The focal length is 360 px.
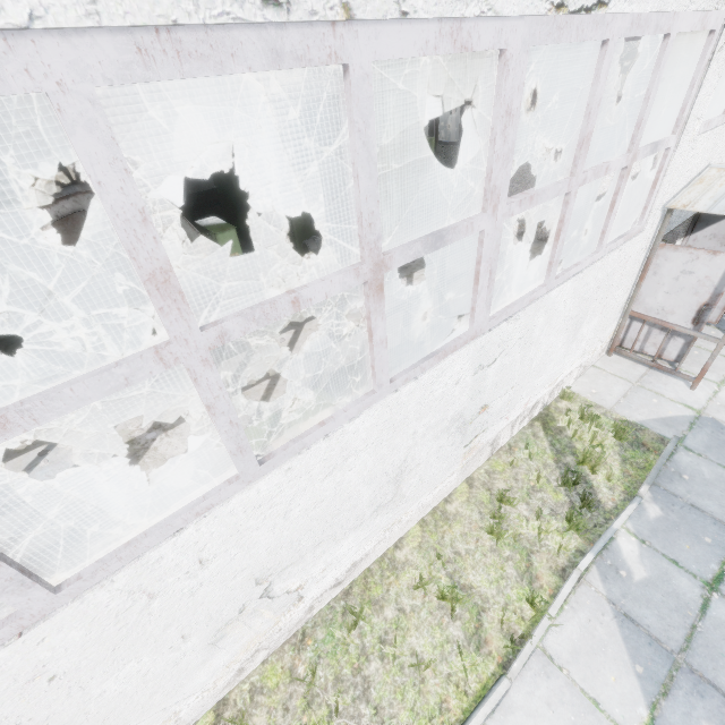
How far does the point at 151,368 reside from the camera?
1860mm

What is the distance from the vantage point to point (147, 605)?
2.54 metres

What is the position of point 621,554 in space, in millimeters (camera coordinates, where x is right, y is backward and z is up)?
(3261, -4566, -2419)

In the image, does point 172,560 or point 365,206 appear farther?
point 172,560

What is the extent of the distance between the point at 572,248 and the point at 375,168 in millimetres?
11640

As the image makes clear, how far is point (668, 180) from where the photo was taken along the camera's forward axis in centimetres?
534

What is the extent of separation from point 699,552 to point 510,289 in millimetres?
6862

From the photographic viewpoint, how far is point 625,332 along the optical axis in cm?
736

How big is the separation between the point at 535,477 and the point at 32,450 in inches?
347

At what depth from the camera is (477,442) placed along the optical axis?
5.20 meters

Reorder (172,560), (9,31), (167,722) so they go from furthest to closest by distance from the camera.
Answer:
(167,722)
(172,560)
(9,31)

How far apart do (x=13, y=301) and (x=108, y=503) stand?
3974mm

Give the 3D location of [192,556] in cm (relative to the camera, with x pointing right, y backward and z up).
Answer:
(-122, -260, -140)

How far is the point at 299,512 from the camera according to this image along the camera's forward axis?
3.20 metres

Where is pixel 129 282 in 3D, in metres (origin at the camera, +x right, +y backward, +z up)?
(-4.70, -7.31, 1.61)

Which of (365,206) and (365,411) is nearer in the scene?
(365,206)

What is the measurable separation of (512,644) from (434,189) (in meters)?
11.9

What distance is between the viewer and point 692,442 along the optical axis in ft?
18.8

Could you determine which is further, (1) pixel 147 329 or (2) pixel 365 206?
(1) pixel 147 329

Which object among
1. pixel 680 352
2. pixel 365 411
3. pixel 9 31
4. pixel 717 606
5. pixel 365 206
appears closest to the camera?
pixel 9 31

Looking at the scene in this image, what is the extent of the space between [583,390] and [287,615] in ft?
20.3

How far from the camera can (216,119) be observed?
6.68 metres

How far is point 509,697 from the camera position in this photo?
3.60m
